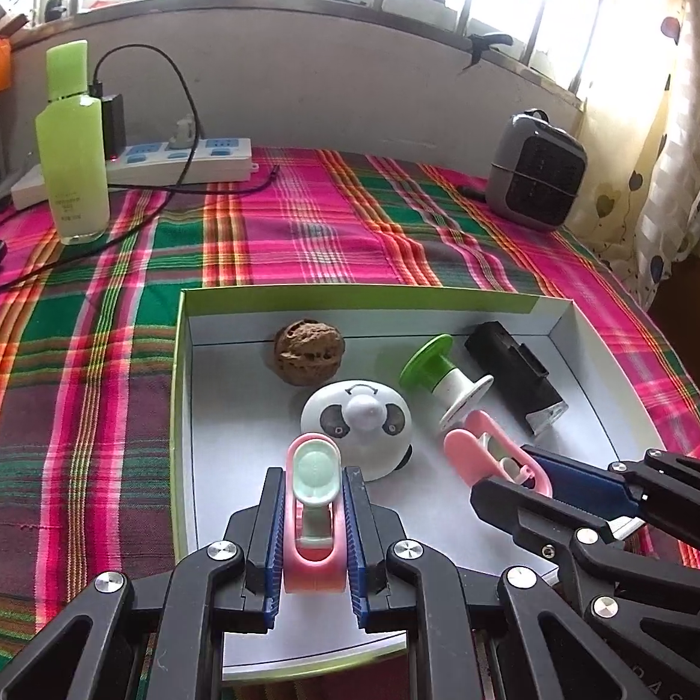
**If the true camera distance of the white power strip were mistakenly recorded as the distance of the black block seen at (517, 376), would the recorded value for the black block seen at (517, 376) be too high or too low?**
Too high

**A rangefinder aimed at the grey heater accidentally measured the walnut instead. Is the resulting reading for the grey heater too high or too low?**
Too low

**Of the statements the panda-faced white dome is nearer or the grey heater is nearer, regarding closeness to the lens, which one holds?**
The panda-faced white dome is nearer

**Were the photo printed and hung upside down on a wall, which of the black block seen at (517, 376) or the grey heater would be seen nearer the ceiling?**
The black block

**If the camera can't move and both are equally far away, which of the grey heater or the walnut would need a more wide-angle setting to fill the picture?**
The grey heater

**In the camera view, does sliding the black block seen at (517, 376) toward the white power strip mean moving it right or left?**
Left

